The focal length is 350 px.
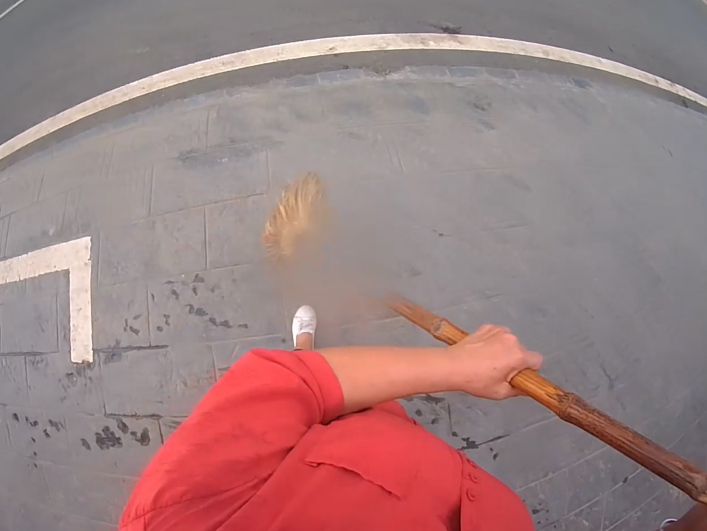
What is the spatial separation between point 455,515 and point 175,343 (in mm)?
1401

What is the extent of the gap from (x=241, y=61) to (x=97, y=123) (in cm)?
100.8

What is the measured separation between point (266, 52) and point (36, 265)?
1.86 m

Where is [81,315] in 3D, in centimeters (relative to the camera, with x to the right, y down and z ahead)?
(-134.4, 25.3, 133.3)

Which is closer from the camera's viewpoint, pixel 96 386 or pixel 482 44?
pixel 96 386

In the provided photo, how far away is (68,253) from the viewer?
138.2cm

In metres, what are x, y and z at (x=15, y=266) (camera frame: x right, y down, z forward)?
(-2.034, 0.006, 1.356)

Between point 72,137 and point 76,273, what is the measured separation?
1003mm

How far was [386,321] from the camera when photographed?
1.36m

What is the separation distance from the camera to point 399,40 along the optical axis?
6.016 ft

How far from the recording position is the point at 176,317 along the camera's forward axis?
1.35m

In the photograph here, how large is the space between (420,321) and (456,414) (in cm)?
100.0

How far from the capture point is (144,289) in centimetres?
136.4

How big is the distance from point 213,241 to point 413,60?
152.8cm

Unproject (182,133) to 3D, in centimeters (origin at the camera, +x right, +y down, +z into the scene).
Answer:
(-89.2, -70.2, 158.9)

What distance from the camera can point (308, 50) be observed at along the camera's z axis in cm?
175.7

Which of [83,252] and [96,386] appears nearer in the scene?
[96,386]

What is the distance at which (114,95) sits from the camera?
1654 mm

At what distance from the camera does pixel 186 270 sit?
1.40 metres

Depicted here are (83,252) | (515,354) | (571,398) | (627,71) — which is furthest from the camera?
(627,71)

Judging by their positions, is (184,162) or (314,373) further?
(184,162)

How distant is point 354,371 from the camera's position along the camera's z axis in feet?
1.17

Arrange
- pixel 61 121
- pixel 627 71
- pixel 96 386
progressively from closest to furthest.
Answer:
pixel 96 386 < pixel 61 121 < pixel 627 71
